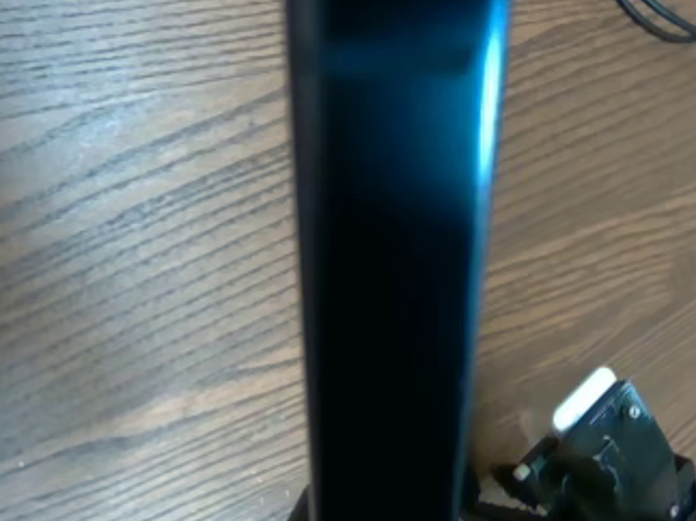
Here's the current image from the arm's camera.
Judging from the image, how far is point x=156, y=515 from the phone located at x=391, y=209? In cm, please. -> Close to 28.9 centimetres.
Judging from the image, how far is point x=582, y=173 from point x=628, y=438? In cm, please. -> Close to 17.7 centimetres.
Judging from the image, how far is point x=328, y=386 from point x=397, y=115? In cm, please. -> Close to 2.0 centimetres.
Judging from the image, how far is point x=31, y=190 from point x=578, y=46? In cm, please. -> Close to 30.3 centimetres.
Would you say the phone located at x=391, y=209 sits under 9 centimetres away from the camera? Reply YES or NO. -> YES
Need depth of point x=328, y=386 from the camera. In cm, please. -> It's 5.1 centimetres away.
